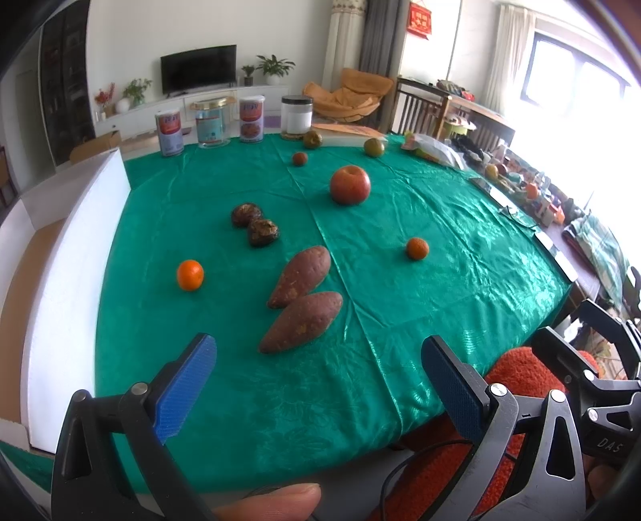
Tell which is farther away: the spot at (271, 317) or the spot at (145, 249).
spot at (145, 249)

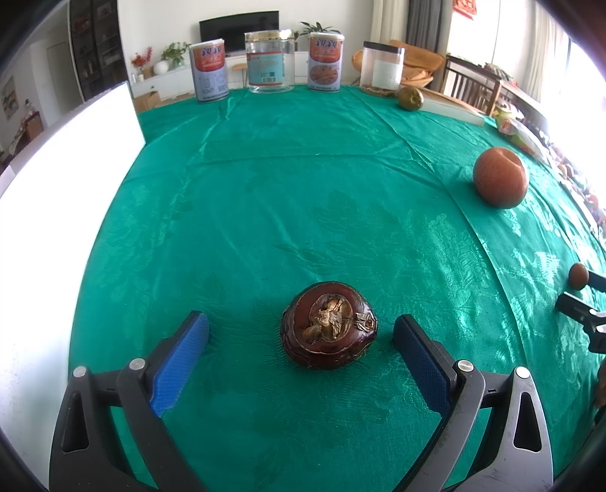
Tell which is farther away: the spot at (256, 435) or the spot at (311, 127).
spot at (311, 127)

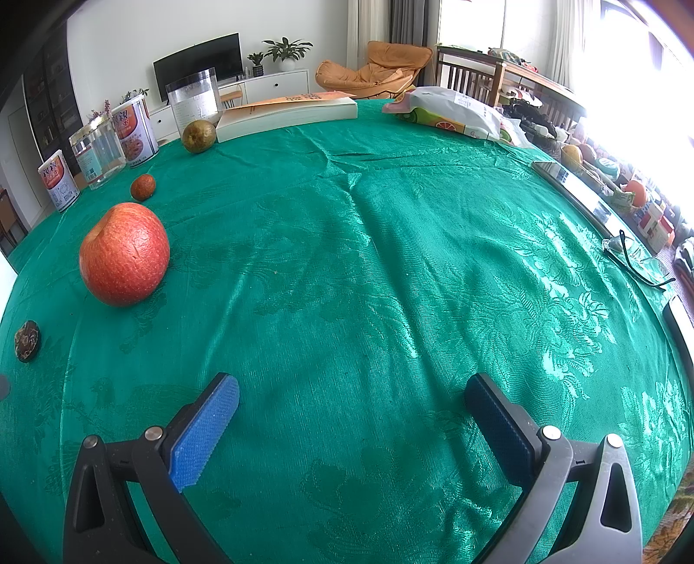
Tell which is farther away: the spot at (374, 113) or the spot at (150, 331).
spot at (374, 113)

